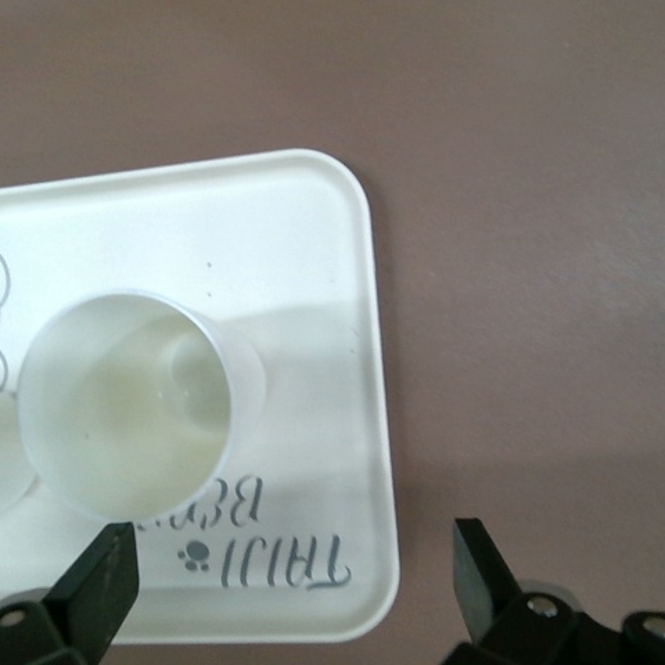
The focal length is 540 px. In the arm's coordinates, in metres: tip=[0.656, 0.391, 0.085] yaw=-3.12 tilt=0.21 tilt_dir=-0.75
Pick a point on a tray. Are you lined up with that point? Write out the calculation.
Tray: pixel (258, 241)
Spot straight below the gripper: (332, 469)
Gap right in the image: about -0.033 m
Gap up in the image: about 0.106 m
Image right, in the arm's axes = (cos(yaw), sin(yaw)) = (cos(-3.12), sin(-3.12)) = (-1.000, -0.022)
Image up, in the arm's axes = (-sin(yaw), cos(yaw)) = (0.022, -1.000)
Move = gap right * image right + gap up * image up = -0.033 * (-1.000, -0.022) + 0.106 * (0.022, -1.000) = (0.035, -0.105) m
Goal = tip + move = (0.656, 0.391) + (0.035, -0.105) = (0.691, 0.286) m
Distance to move = sqrt(0.035^2 + (-0.105)^2) = 0.111 m
Lined up (within 0.02 m)? 0.111 >= 0.02, so no
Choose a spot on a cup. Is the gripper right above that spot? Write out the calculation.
Cup: pixel (140, 394)
Spot straight below the gripper: (332, 469)
Gap right in the image: about -0.088 m
Gap up in the image: about 0.036 m
Image right, in the arm's axes = (cos(yaw), sin(yaw)) = (cos(-3.12), sin(-3.12)) = (-1.000, -0.022)
Image up, in the arm's axes = (-sin(yaw), cos(yaw)) = (0.022, -1.000)
Move = gap right * image right + gap up * image up = -0.088 * (-1.000, -0.022) + 0.036 * (0.022, -1.000) = (0.089, -0.034) m
Goal = tip + move = (0.656, 0.391) + (0.089, -0.034) = (0.745, 0.357) m
Distance to move = sqrt(0.089^2 + (-0.034)^2) = 0.095 m
Lined up (within 0.02 m)? 0.095 >= 0.02, so no
